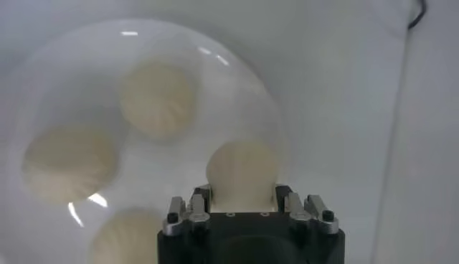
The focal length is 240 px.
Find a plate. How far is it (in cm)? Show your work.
Pixel: (64, 82)
Edge pixels: (62, 37), (154, 210)
Apparent span = sqrt((154 - 62)**2 + (210 - 37)**2) = 196 px
True span ~ 20.3 cm
Distance from the camera = focal length * true span / apparent span = 240 * 20.3 / 196 = 24.9 cm
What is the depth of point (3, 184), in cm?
22.8
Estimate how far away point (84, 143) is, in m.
0.25
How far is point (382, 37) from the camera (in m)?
0.36
